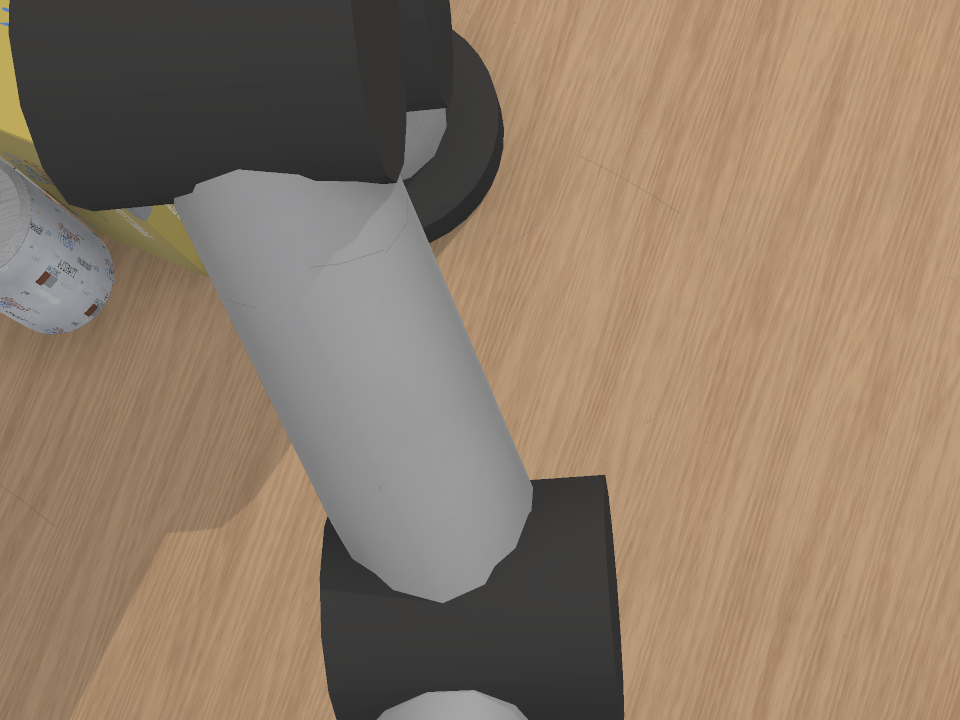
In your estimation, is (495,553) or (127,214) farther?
(127,214)

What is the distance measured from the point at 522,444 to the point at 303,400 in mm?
285

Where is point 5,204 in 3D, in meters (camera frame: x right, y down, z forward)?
(-0.236, -0.077, 0.746)

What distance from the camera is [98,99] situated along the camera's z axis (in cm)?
48.0

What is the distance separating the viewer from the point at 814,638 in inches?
30.31

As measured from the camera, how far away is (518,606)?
56.8cm

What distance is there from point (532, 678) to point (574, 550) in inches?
2.01

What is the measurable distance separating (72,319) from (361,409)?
356 mm

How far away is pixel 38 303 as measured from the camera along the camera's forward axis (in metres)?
0.800

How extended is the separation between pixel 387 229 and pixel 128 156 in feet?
0.302

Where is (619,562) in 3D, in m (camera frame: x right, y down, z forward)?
(0.073, 0.107, 0.791)

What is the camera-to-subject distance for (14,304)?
79.2cm

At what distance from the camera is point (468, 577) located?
1.868 ft

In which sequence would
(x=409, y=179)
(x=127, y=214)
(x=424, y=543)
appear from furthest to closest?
(x=409, y=179) > (x=127, y=214) > (x=424, y=543)

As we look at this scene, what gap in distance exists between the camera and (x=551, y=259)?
0.832 metres

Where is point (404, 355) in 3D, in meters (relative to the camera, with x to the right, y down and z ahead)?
(-0.027, -0.002, 0.536)

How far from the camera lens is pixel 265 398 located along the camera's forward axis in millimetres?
835

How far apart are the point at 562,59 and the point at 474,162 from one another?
93mm

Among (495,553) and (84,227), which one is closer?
(495,553)

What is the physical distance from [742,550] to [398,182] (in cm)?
33.6

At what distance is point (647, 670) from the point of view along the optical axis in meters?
0.777

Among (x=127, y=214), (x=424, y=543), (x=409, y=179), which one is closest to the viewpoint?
(x=424, y=543)

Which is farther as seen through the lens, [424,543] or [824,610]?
[824,610]
